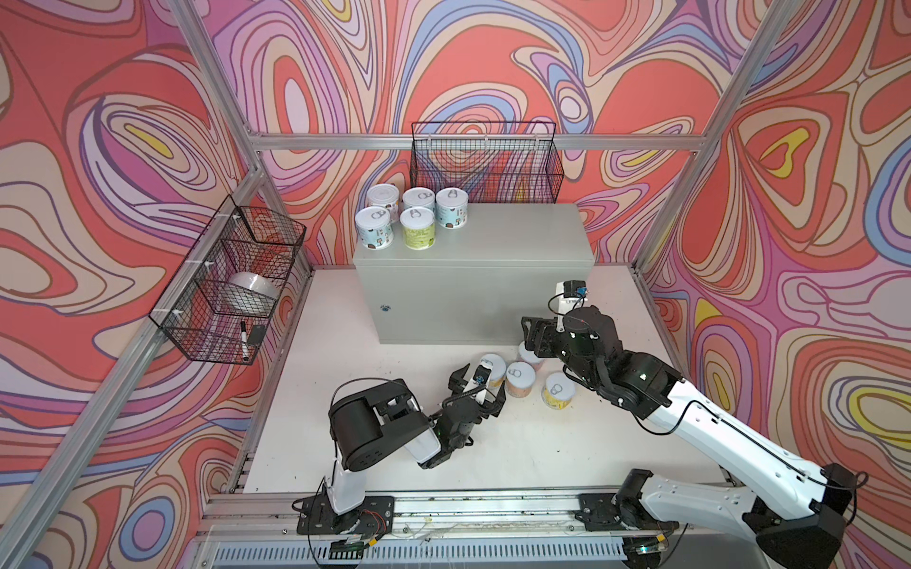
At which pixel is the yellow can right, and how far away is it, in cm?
(558, 391), 87.9 cm
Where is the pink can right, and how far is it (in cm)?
(525, 354), 95.0 cm
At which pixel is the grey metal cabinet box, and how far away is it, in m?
(515, 251), 0.785 m
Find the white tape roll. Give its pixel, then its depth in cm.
(247, 291), 70.7 cm
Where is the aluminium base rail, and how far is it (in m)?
(297, 528), 0.726 m
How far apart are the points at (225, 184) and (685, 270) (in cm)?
126.9
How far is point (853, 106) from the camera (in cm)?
59.3
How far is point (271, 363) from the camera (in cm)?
103.6
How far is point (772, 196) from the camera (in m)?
0.748
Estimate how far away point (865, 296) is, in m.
0.571
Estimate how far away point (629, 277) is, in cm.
122.7
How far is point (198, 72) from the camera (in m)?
0.760
